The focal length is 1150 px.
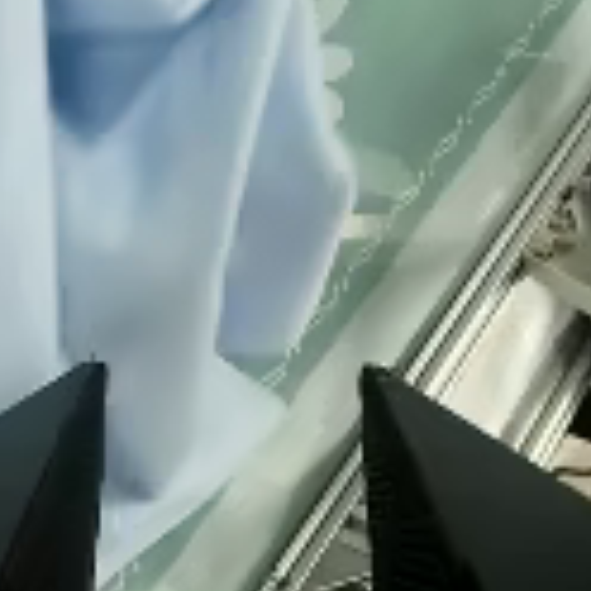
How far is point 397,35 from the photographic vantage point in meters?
0.451

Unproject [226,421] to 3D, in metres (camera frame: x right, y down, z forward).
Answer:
(-0.025, 0.046, 0.419)

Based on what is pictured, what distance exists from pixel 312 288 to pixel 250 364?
37mm

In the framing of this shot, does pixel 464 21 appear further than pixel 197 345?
Yes

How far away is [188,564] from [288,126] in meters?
0.164

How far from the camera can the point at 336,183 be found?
1.383 feet

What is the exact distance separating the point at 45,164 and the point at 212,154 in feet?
0.228

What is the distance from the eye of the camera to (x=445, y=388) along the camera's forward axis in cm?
53.9

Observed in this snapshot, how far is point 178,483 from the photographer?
407mm

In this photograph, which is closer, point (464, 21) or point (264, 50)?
point (264, 50)

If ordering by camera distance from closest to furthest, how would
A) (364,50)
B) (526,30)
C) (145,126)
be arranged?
(145,126)
(364,50)
(526,30)

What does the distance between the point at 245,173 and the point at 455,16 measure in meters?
0.146

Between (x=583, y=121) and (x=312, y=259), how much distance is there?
230mm

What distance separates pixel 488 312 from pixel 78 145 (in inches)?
10.97

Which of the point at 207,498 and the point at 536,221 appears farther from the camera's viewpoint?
the point at 536,221

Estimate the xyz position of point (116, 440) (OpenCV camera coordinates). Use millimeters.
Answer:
(-58, 47, 375)

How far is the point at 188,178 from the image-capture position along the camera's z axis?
37.0 centimetres

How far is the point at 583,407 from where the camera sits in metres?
0.681

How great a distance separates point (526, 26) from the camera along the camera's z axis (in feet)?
1.743

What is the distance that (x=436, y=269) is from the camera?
51.7cm

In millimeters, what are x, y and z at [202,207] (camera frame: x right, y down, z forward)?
(-31, -29, 378)

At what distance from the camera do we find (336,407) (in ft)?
1.570

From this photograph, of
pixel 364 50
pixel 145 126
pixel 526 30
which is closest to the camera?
pixel 145 126
